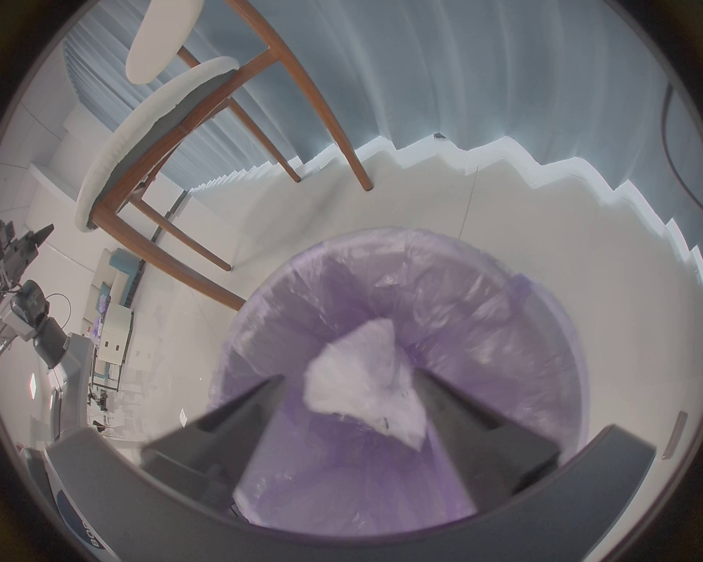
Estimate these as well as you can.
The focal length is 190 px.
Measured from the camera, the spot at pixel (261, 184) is 33.3 inches away.
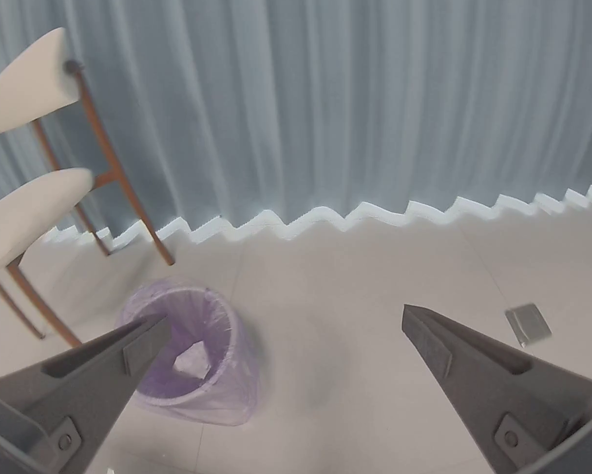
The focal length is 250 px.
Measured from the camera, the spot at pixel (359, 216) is 38.2 inches away.
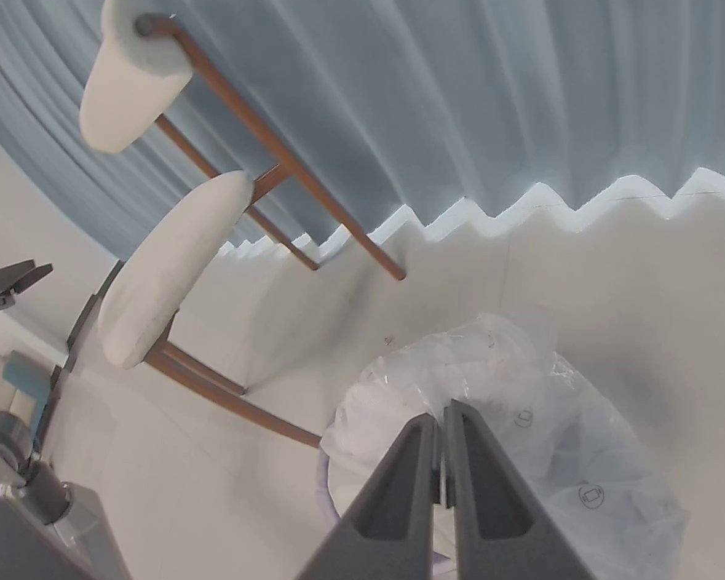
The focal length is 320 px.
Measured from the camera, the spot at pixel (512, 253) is 25.3 inches away.
